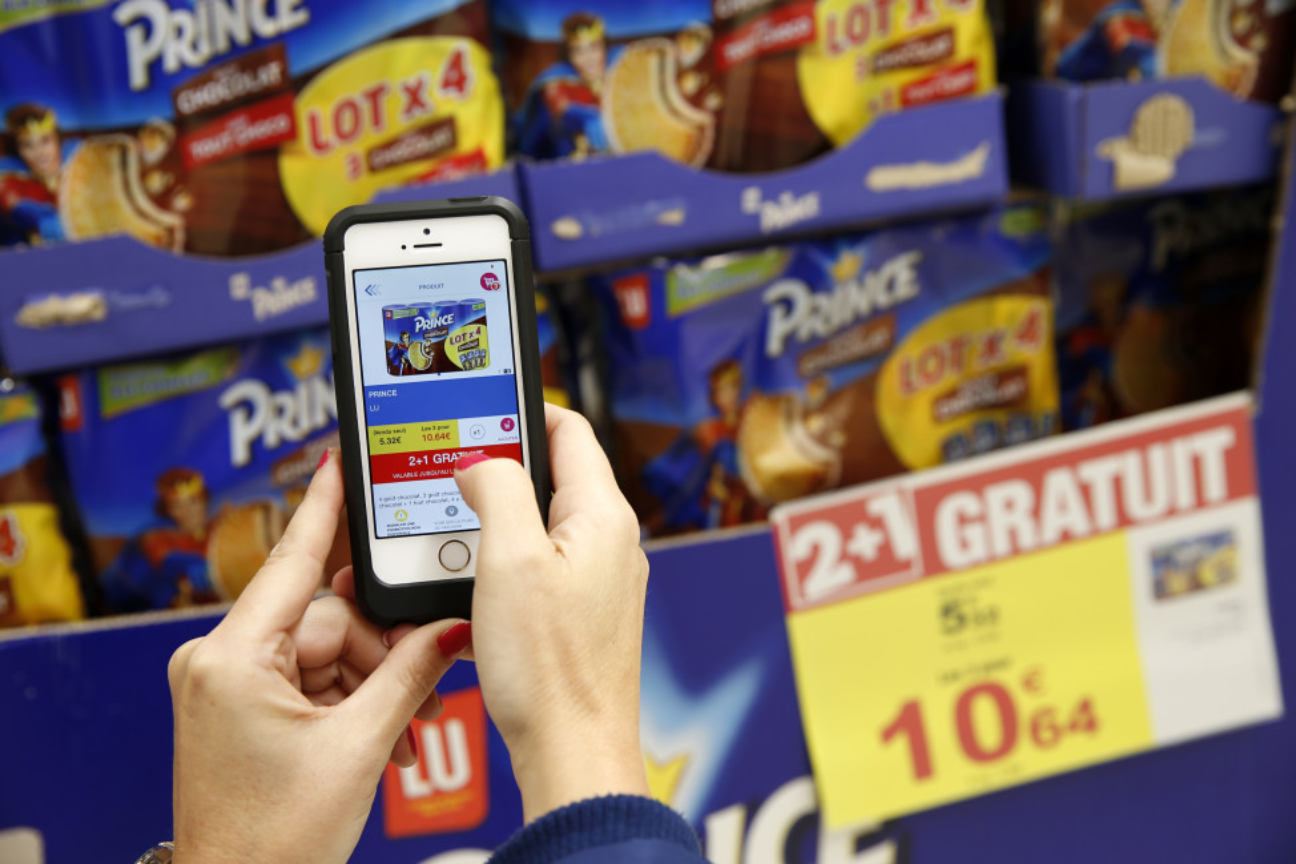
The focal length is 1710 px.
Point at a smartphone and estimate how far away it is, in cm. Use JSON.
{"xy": [431, 389], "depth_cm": 55.9}
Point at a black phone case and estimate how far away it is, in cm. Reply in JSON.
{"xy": [351, 439], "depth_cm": 55.5}
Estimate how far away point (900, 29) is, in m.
0.759
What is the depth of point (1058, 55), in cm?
78.2
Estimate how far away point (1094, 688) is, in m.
0.828
